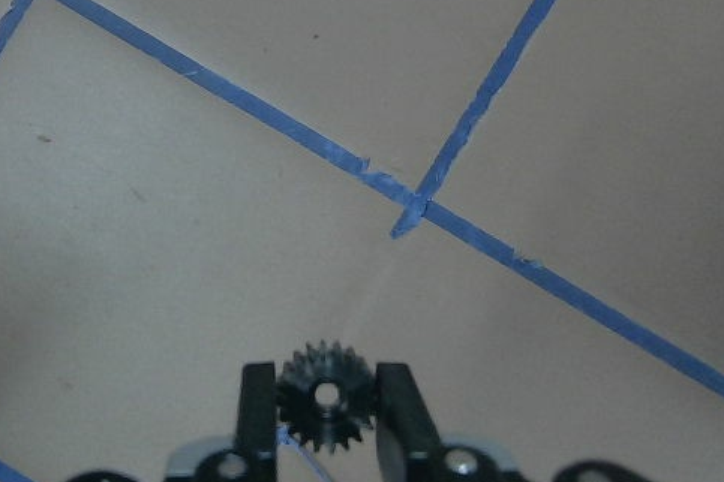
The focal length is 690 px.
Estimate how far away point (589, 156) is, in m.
0.361
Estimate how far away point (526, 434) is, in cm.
35.8
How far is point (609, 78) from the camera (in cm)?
36.1
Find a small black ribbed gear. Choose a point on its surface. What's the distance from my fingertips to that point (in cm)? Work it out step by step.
Where the fingertips would meet: pixel (326, 412), depth: about 16.0 cm
Small black ribbed gear: pixel (326, 425), depth: about 14.3 cm
Ahead = object depth - fingertip depth = 14.3 - 16.0 = -1.7 cm
Right of the fingertips: about -0.1 cm
Down from the fingertips: about -0.4 cm
Straight-line distance = sqrt(ahead^2 + right^2 + down^2) = sqrt((-1.7)^2 + (-0.1)^2 + (-0.4)^2) = 1.7 cm
